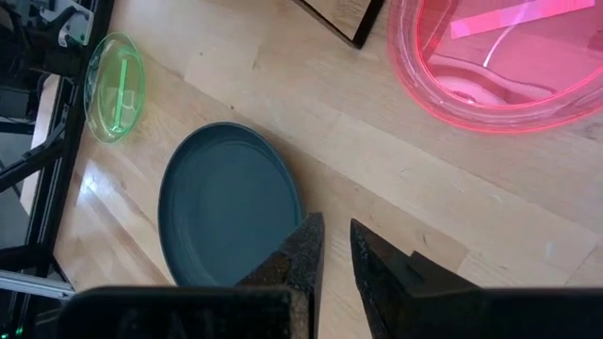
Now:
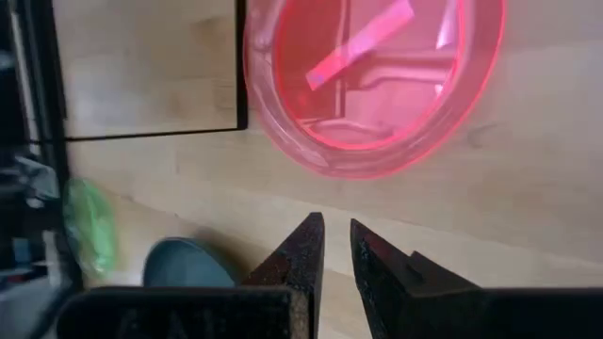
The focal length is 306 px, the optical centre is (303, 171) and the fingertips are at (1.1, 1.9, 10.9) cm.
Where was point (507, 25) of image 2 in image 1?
out of view
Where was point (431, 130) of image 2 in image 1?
[555, 110]
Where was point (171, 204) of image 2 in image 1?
[230, 96]
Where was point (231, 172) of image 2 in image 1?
[320, 85]
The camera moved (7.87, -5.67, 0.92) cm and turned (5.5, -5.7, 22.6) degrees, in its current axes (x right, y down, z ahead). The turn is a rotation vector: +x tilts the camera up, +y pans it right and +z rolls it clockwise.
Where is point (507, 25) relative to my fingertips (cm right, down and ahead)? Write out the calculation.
Same point in image 1: out of view, so can't triangulate
Depth by eye ≈ 13.8 cm
Right of the camera ≈ 9.3 cm
Down from the camera ≈ -6.7 cm
From the fingertips = (right, down, depth) − fingertips = (9.3, -6.7, 13.8) − (1.1, 1.9, 10.9) = (8.2, -8.6, 2.9) cm
Between the fingers? no
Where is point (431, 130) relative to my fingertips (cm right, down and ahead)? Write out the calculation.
Same point in image 1: (555, 110)
Lens distortion: small
Corrected for the turn = (555, 110) rotated by (-5.5, 5.7, -22.6) degrees = (560, 33)
Disparity in x = 560 − 431 = 129 px
Pixels from centre = 560 − 303 = 257 px
Depth = (focal length × move right − pixels from centre × move ahead) / disparity = (306 × 7.87 − 257 × 0.92) / 129 = (2408.22 − 236.44) / 129 = 2171.78 / 129 = 16.8 cm
Right of the camera = (x − centre x) × depth / focal length = (431 − 303) × 16.8 / 306 = 7.0 cm
Down from the camera = (y − centre y) × depth / focal length = (130 − 171) × 16.8 / 306 = -2.3 cm
From the fingertips = (right, down, depth) − fingertips = (7.0, -2.3, 16.8) − (1.1, 1.9, 10.9) = (5.9, -4.2, 5.9) cm
Between the fingers? no
